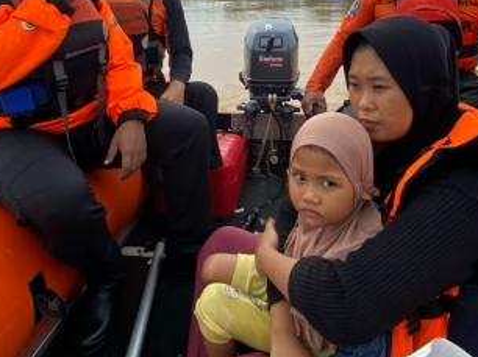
Estimate depth: the black boot at pixel column 96, row 317. Give it in centimetres. Tell me briefly. Measured from the camera, the black boot at pixel column 96, row 317 is 154 centimetres away.
